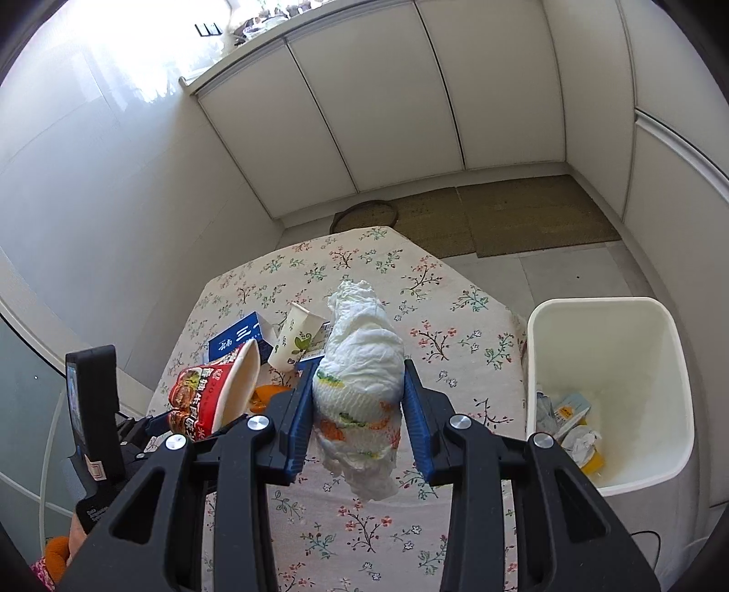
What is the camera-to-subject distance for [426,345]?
0.312 meters

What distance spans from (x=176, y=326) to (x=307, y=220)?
70.6cm

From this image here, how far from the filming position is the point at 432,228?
0.849 meters

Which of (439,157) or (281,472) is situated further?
(439,157)

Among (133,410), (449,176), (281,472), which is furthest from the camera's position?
(449,176)

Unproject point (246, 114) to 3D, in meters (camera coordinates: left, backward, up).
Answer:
(0.390, -0.761, 0.649)

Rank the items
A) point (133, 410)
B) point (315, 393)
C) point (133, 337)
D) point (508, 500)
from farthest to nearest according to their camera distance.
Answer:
point (133, 337) → point (133, 410) → point (508, 500) → point (315, 393)

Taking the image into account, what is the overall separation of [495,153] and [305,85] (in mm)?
663

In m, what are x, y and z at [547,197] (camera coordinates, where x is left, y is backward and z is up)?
(-0.637, -0.747, 0.350)

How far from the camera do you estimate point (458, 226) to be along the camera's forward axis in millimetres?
814

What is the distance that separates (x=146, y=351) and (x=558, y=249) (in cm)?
111.5

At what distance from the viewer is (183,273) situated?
2.301ft

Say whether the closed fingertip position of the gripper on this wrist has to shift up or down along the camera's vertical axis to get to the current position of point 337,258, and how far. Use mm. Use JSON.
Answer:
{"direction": "up", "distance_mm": 106}

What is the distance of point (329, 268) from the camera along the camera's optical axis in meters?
0.452

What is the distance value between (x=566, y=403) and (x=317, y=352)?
1.451ft

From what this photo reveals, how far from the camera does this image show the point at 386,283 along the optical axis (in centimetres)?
39.8

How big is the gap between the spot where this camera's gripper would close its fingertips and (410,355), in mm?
193

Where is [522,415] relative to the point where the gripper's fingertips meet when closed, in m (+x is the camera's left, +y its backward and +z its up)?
(-0.156, -0.092, -0.073)

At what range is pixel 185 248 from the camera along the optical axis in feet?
2.332

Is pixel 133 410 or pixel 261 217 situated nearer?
pixel 133 410

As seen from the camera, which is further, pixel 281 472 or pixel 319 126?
pixel 319 126

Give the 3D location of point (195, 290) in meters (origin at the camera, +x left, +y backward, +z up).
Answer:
(0.488, -0.737, 0.032)

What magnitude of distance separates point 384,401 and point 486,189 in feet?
3.278

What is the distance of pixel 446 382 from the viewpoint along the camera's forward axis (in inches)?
10.84

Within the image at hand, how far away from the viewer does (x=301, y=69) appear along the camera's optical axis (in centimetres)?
63.4

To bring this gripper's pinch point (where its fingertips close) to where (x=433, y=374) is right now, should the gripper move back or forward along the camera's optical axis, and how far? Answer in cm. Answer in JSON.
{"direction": "forward", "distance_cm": 15.7}

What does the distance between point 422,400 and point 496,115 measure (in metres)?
0.949
